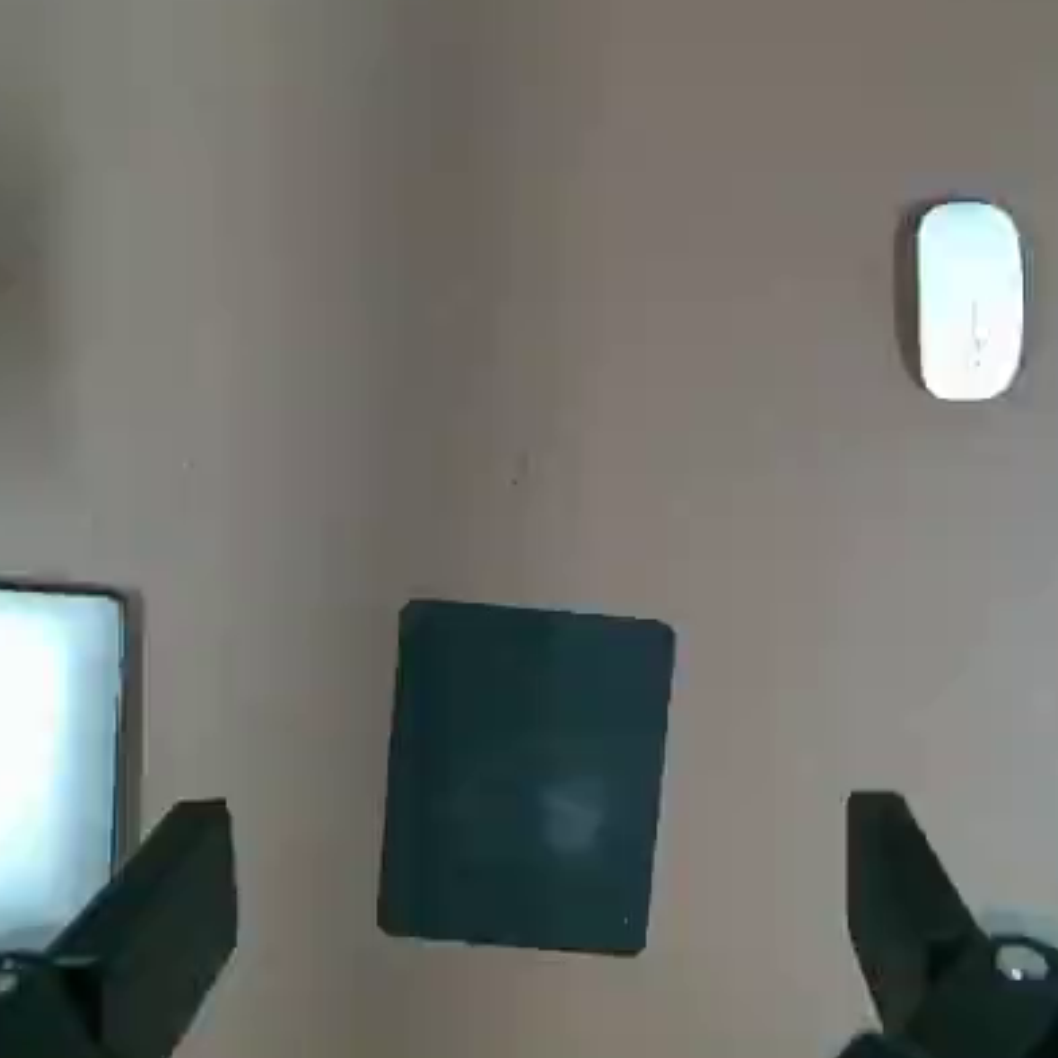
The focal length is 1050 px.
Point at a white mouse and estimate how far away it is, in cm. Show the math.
Pixel: (965, 240)
Edge pixels: (970, 203), (970, 399)
Span in pixels = 399 - 203 = 196 px
Physical span ~ 11.2 cm
Depth = focal length * physical span / span in pixels = 1050 * 11.2 / 196 = 60.0 cm
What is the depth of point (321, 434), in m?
0.61
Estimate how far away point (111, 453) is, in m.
0.61
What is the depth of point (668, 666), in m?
0.62
